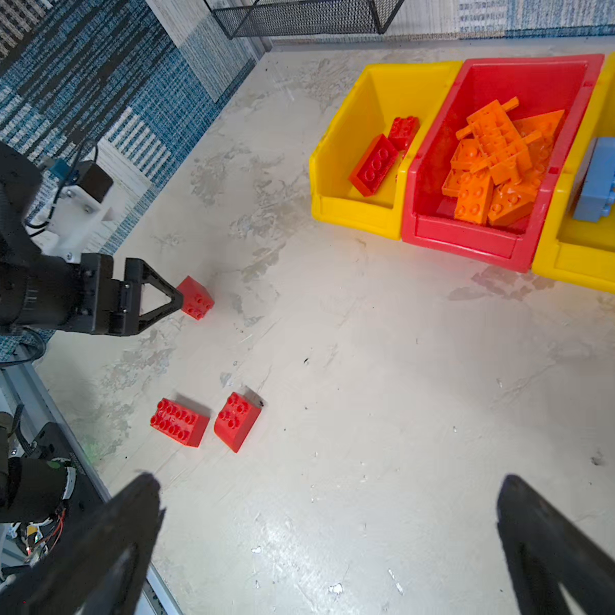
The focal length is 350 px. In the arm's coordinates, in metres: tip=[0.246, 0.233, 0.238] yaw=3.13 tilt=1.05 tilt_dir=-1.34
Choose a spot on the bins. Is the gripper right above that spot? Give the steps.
Bins: at (465, 240)
Spot straight below the gripper: (434, 513)
Offset right in the image ≈ 0.067 m
Offset up in the image ≈ 0.202 m
Image right, in the arm's axes = (cos(yaw), sin(yaw)) = (cos(3.13), sin(3.13)) = (-1.000, 0.012)
Image up, in the arm's axes = (-sin(yaw), cos(yaw)) = (-0.012, -1.000)
Move = offset right × image right + offset up × image up = 0.067 × (-1.000, 0.012) + 0.202 × (-0.012, -1.000) = (-0.069, -0.201) m
Goal = tip + move = (0.246, 0.233) + (-0.069, -0.201) = (0.177, 0.032) m
Distance to move = √((-0.069)² + (-0.201)²) = 0.213 m
Lined up (within 0.02 m)? 0.213 ≥ 0.02, so no
